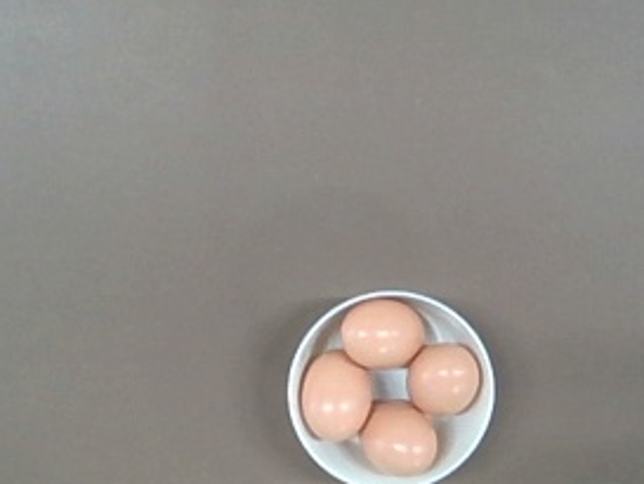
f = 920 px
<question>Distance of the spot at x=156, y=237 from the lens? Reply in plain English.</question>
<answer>It's about 56.4 cm away.</answer>
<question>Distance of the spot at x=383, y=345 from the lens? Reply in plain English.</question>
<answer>It's about 53.6 cm away.</answer>
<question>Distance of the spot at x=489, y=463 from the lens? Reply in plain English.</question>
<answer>It's about 58.1 cm away.</answer>
